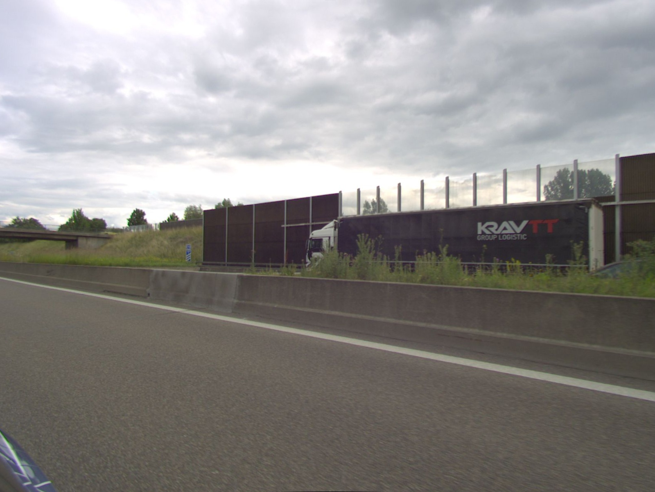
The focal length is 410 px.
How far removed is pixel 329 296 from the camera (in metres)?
7.90

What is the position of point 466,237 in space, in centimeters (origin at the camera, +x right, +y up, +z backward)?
(674, 39, -1972)

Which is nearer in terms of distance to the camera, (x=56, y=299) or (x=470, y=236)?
(x=56, y=299)

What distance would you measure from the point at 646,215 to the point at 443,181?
14534 millimetres

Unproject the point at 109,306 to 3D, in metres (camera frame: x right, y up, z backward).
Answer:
(-6.10, -1.66, -11.54)

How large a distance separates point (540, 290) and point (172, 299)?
9.67 metres

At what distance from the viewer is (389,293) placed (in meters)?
7.06

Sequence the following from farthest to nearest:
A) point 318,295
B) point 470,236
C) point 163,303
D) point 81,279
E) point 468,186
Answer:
point 468,186 → point 470,236 → point 81,279 → point 163,303 → point 318,295

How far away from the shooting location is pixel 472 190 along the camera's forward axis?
27.4m

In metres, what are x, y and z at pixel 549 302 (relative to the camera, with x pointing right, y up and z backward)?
(2.91, -0.72, -5.32)

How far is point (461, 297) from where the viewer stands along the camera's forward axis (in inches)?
241

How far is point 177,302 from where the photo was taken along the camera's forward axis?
38.6 feet

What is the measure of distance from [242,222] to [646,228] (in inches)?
1435

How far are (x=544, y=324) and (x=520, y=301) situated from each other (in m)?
0.40

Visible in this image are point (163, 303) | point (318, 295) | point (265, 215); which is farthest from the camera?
point (265, 215)

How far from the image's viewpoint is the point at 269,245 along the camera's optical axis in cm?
4149

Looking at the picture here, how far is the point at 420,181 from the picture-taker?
30.2 metres

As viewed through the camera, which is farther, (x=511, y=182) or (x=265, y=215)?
(x=265, y=215)

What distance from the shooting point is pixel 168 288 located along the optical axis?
12.2 metres

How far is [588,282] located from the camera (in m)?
6.98

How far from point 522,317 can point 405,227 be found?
55.0 ft

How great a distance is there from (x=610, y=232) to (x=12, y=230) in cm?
9289

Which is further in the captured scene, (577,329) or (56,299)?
(56,299)
